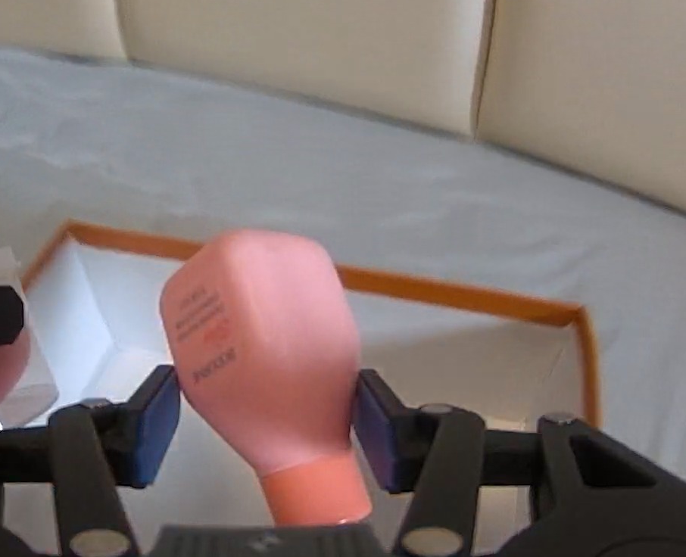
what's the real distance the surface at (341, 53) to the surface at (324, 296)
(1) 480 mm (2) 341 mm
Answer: (1)
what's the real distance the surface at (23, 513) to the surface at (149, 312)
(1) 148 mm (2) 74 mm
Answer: (1)
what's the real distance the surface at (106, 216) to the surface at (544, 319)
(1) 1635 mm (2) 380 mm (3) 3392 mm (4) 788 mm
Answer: (2)
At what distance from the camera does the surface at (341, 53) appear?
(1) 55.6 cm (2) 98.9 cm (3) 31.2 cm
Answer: (1)
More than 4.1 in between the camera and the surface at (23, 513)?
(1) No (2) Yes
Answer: (2)
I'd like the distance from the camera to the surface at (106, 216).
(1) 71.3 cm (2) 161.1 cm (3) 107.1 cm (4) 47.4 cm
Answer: (4)
